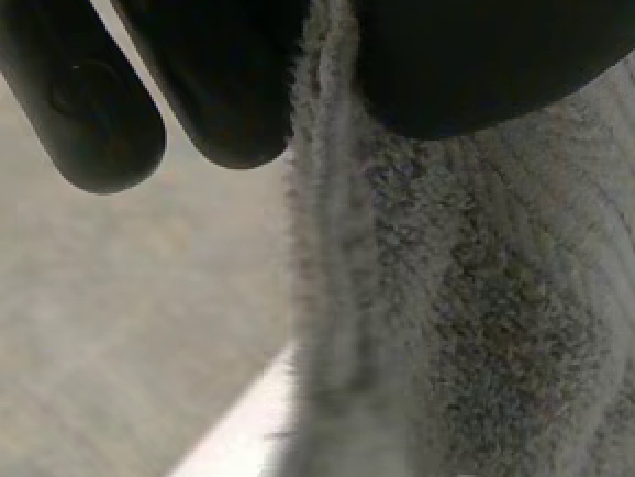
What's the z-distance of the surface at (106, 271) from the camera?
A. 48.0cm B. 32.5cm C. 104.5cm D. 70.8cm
D
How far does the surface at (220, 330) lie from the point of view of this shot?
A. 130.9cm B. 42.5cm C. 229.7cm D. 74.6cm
D
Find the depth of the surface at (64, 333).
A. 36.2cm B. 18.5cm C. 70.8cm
C
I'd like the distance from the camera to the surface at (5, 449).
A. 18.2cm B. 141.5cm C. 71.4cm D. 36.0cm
C
